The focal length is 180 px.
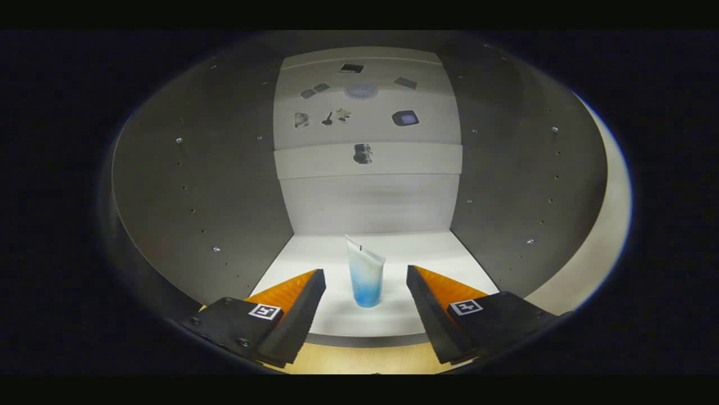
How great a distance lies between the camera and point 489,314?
0.201 ft

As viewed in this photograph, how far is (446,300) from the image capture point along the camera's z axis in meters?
0.093

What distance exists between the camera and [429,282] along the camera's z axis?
120 mm

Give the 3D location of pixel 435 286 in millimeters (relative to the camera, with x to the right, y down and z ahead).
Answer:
(51, 61, 113)

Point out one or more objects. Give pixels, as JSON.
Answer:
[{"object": "pale back panel", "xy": [368, 199]}, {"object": "open door", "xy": [609, 225]}]

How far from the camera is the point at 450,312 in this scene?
0.076m

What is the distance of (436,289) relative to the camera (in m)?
0.107

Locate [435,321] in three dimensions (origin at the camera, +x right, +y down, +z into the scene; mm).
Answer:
(39, 70, 77)

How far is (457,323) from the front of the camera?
65 mm

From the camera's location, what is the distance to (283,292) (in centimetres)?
10.7

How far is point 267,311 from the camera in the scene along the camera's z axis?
7.3 cm
